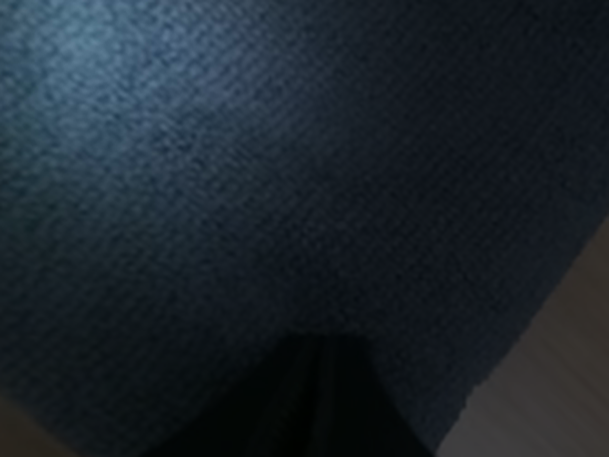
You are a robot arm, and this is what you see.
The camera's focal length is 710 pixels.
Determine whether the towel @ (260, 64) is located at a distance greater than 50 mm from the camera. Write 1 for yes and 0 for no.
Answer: 1
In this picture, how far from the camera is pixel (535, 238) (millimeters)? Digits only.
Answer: 131
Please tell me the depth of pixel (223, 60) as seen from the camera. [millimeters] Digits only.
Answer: 119
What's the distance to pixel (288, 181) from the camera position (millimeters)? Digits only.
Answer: 120
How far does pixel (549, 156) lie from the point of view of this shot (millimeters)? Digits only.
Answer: 131
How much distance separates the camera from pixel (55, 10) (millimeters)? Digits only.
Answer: 115
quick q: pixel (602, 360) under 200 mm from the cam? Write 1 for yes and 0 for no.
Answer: 1
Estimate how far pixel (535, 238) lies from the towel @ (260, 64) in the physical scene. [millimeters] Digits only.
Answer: 60
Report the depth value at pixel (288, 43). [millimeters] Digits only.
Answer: 122
